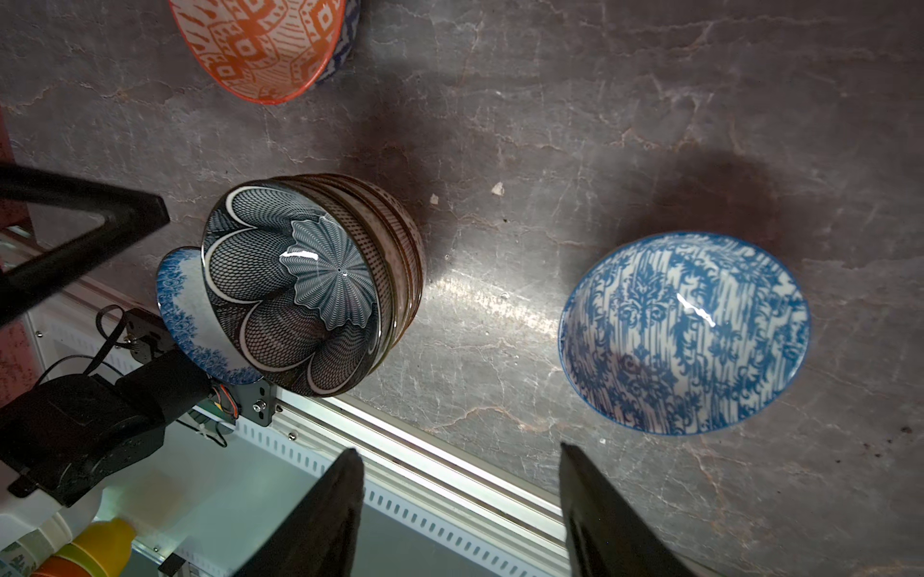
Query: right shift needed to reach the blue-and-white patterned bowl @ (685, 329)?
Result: yes
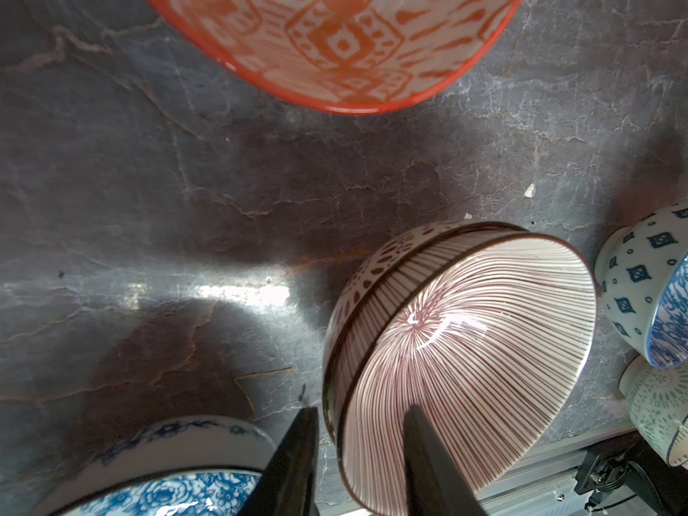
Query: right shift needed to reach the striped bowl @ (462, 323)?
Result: yes
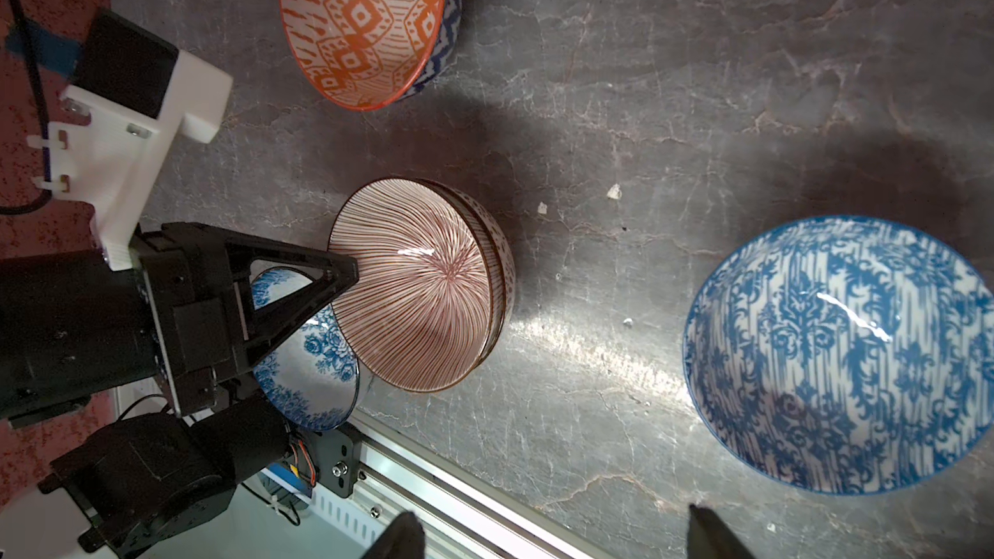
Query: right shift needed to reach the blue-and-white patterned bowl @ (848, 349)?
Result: yes
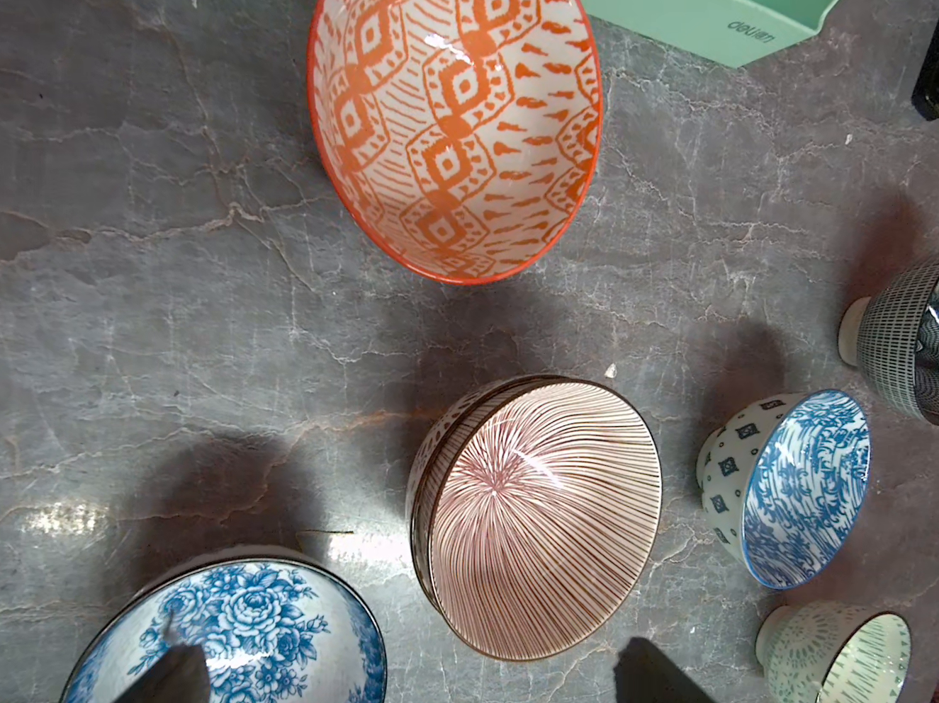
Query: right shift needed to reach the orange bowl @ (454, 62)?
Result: yes
